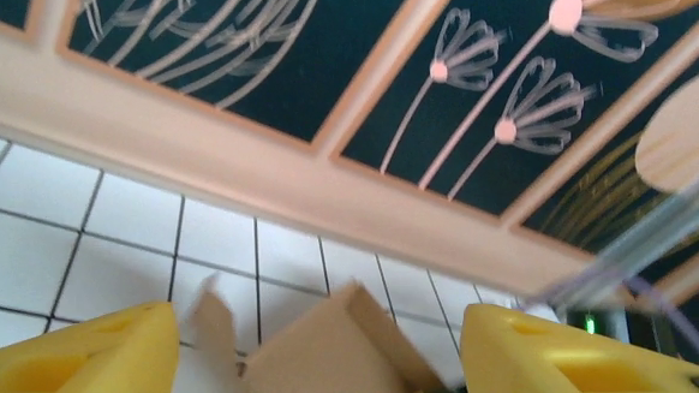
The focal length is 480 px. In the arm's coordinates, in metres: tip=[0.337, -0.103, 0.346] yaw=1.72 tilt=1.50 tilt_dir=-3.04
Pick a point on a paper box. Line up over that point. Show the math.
Paper box: pixel (333, 379)
Where the gripper would land: below the image
Offset right in the image ≈ 0.199 m
Offset up in the image ≈ 0.224 m
Image right, in the arm's axes = (cos(yaw), sin(yaw)) = (cos(1.72), sin(1.72)) = (-0.149, 0.989)
Image up, in the arm's axes = (-sin(yaw), cos(yaw)) = (-0.989, -0.149)
Move = offset right · image right + offset up · image up = 0.199 · (-0.149, 0.989) + 0.224 · (-0.989, -0.149) = (-0.251, 0.163) m
New position = tip + move = (0.337, -0.103) + (-0.251, 0.163) = (0.086, 0.060) m
Length of the move = √((-0.251)² + 0.163²) = 0.299 m
Lined up already (within 0.02 m)? 0.299 ≥ 0.02, so no
